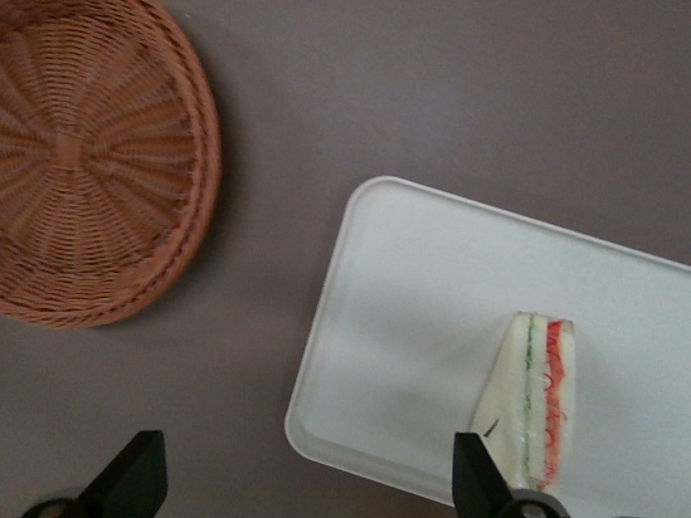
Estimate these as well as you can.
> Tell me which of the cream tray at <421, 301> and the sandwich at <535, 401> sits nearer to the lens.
the sandwich
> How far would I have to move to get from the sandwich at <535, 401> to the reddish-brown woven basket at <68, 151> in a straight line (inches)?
17.2 in
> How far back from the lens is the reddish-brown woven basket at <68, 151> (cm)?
42.6 cm
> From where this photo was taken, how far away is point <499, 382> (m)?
0.400 m
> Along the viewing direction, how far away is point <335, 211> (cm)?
42.0 cm
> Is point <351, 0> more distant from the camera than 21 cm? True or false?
true
